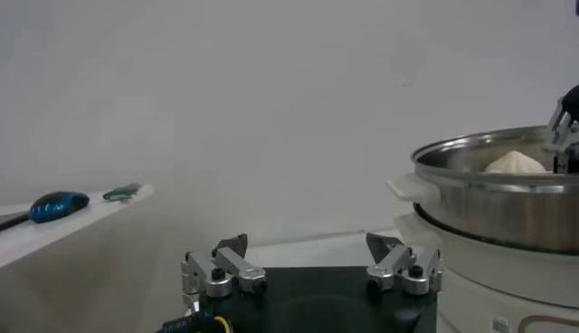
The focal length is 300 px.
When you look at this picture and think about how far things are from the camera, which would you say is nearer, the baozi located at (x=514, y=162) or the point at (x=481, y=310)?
The nearer one is the point at (x=481, y=310).
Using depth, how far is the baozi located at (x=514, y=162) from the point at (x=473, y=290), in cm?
approx 19.7 centimetres
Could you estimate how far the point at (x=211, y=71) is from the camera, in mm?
The point at (x=211, y=71) sits about 653 millimetres away.
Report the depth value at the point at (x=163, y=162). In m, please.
Estimated at 0.703 metres.
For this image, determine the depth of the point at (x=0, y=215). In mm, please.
The camera is 524 millimetres from the point at (x=0, y=215).
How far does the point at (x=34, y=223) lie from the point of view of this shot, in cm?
Roughly 45.0 centimetres from the viewpoint.
